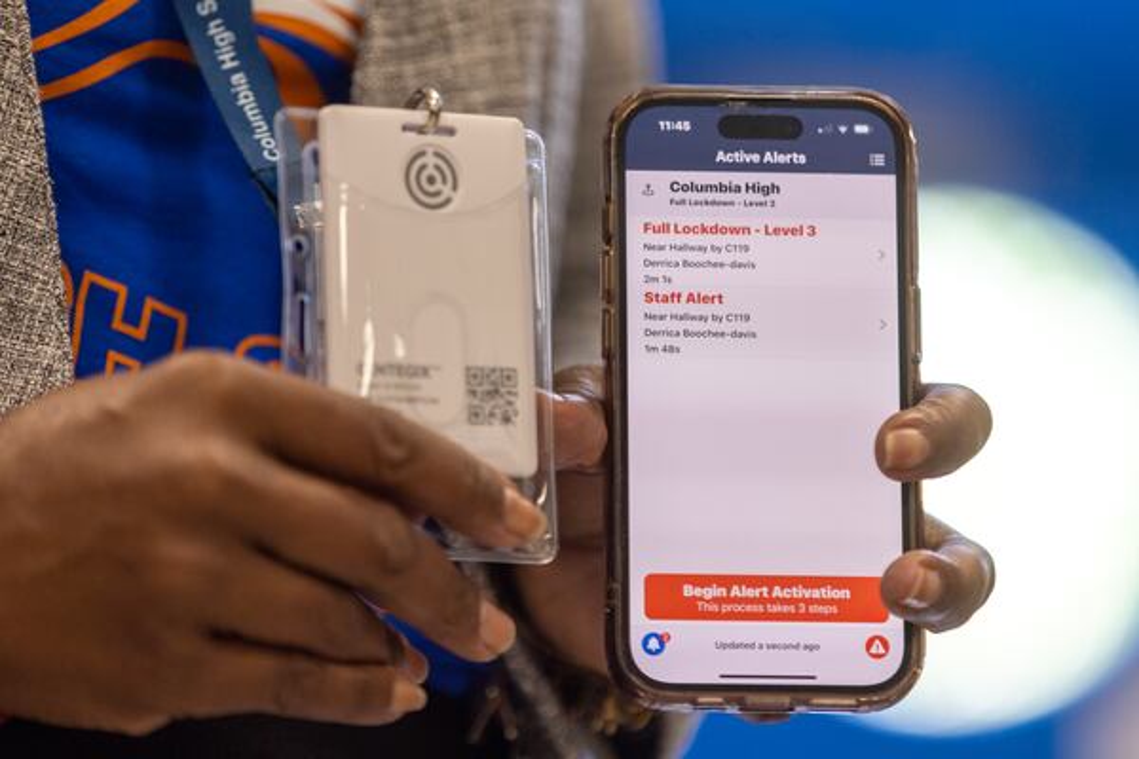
> length the clear plastic badge holder please
113 mm
> Give me a length estimate for the smartphone.
160 mm
> Edge to edge, how wide is the smartphone?
78 mm
> Tell me if the clear plastic badge holder is wider than 100 mm. Yes or no?
No
> The clear plastic badge holder — depth?
516 mm
> Quick check: how far is the smartphone at 756,395 from the clear plastic badge holder at 431,333?
124 mm
